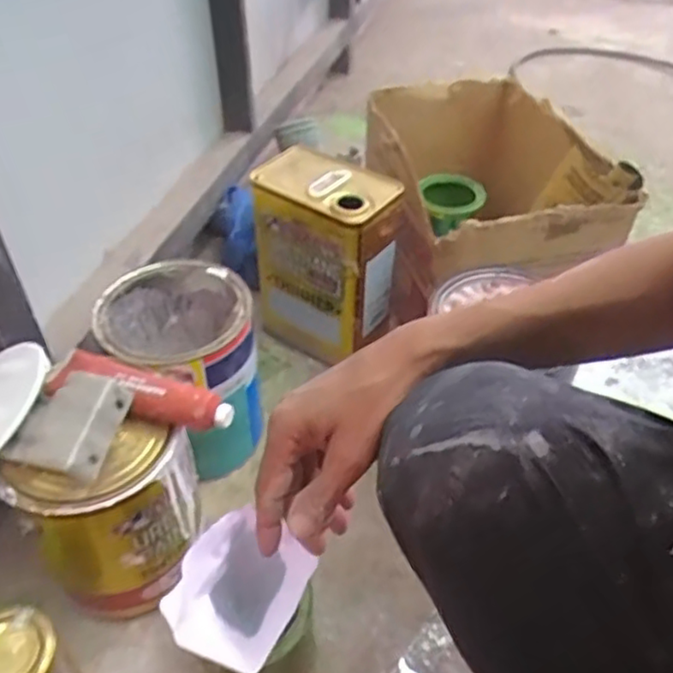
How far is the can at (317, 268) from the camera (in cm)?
86.2
